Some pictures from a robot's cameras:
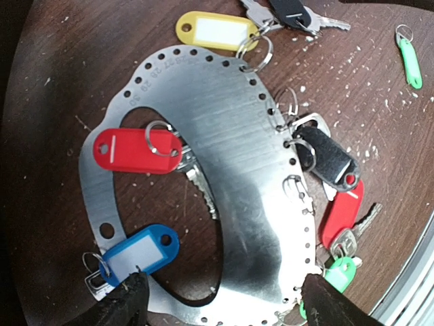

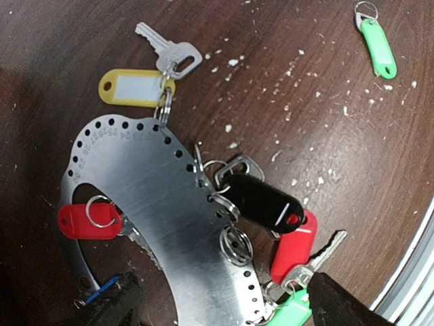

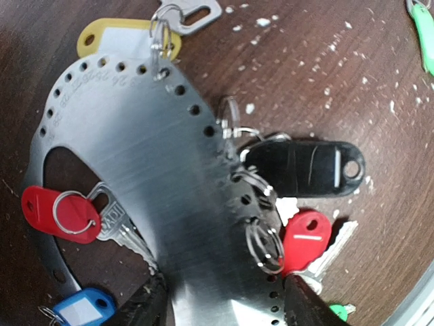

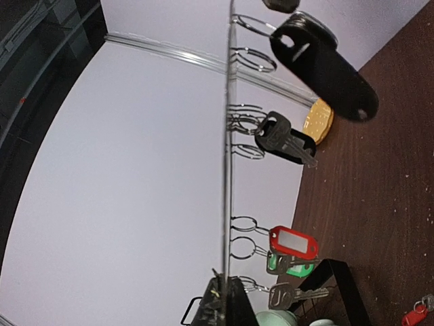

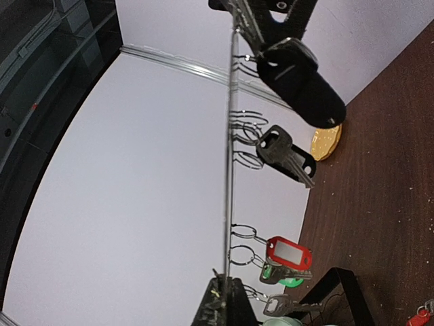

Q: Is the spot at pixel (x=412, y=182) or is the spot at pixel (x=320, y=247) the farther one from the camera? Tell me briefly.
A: Probably the spot at pixel (x=320, y=247).
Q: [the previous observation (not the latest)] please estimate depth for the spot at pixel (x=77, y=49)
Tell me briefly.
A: Its depth is about 212.8 centimetres.
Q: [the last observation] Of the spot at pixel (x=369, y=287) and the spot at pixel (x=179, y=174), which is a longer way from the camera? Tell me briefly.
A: The spot at pixel (x=179, y=174).
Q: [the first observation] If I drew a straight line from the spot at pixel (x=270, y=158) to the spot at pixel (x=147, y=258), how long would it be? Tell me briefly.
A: Estimated: 8.3 centimetres.
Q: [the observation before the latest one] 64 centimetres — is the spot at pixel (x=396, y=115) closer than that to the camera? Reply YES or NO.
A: YES
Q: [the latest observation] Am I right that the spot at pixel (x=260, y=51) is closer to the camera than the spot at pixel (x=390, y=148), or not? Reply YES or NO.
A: YES
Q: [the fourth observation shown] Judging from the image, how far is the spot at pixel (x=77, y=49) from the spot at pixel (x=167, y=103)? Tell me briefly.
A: They're about 240.5 centimetres apart.
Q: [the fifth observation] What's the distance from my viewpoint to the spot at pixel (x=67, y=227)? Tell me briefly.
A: Close to 62.2 centimetres.
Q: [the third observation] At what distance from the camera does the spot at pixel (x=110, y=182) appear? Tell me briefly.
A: Approximately 8.4 centimetres.
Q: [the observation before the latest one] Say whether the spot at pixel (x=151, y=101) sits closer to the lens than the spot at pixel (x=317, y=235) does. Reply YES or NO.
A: NO
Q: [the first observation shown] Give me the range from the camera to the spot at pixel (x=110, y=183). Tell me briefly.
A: It's roughly 11.0 centimetres from the lens.
